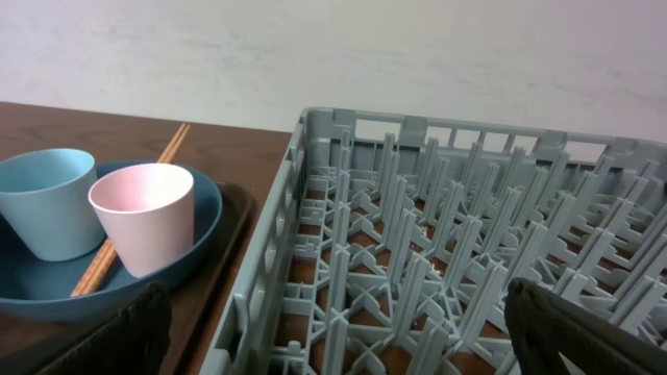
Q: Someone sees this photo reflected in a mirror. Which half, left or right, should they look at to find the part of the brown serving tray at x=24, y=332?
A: Right.
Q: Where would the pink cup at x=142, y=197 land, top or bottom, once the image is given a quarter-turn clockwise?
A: Top.
